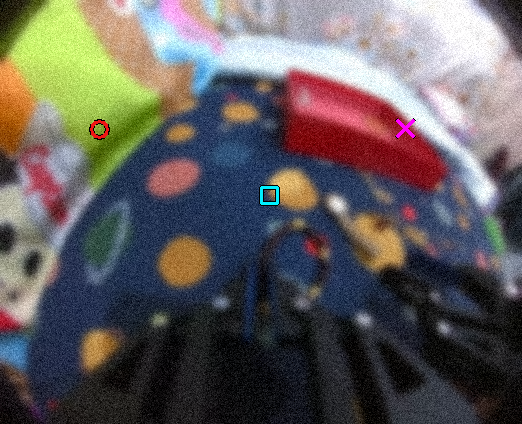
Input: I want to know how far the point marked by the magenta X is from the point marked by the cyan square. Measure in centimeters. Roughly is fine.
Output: 33 cm.
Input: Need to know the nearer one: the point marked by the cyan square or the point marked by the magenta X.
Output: The point marked by the cyan square.
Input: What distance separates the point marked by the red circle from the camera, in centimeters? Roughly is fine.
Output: 13 cm.
